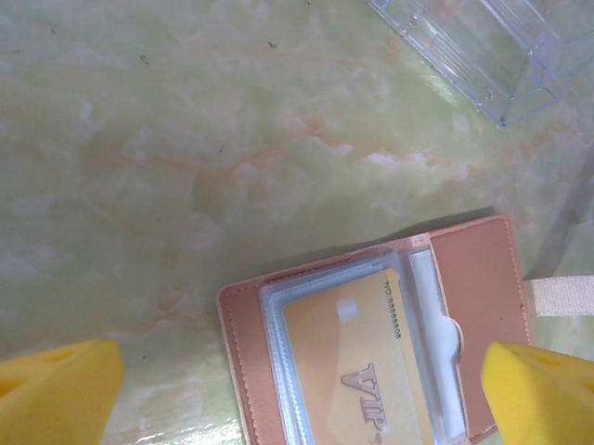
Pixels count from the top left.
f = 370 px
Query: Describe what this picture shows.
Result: An open pinkish-brown card holder with a gold card inside lies on a green marbled surface near a clear plastic case, with yellow gripper fingers at the lower edges.
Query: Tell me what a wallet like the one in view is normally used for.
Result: It is normally used for storing and carrying cards.
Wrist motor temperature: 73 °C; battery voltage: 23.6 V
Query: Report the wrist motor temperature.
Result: The wrist motor temperature is 73 °C.
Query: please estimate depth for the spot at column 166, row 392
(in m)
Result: Somewhere near 0.128 m.
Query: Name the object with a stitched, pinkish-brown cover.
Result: It is a card holder or small wallet.
